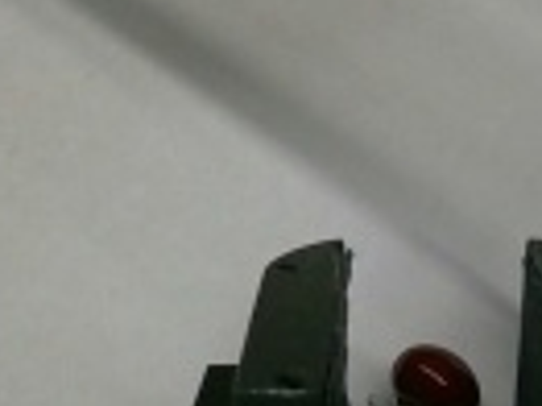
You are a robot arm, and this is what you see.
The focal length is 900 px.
> Distance from the tiny red bead earring at pixel (436, 379) to the surface at (457, 167) (mm)? Leave out the unit.
35
> Give me the range from the camera to the tiny red bead earring at pixel (436, 379). Use mm. Leave out the unit.
106
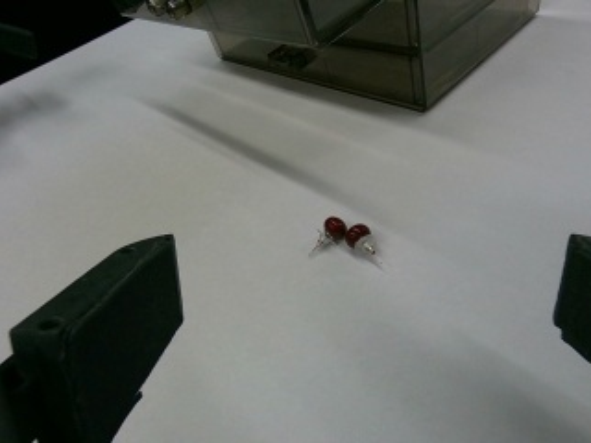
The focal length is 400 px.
> Distance from the earrings at pixel (346, 233) to the surface at (307, 360) (mm)? Leave out the unit.
57
> Give me the range from the camera to the earrings at pixel (346, 233). Use mm. Leave out the unit.
175
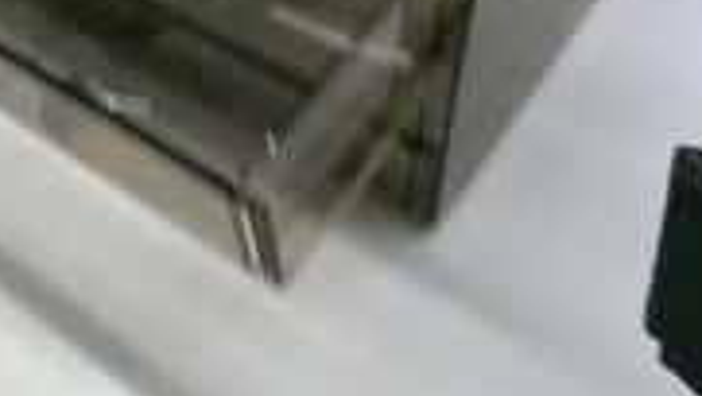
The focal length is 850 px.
> Distance from the surface at (490, 250) to the surface at (40, 297) (mm)? Leave out the unit.
122
> Give me the range from the camera to the surface at (285, 359). Use mm. Leave out the unit.
217
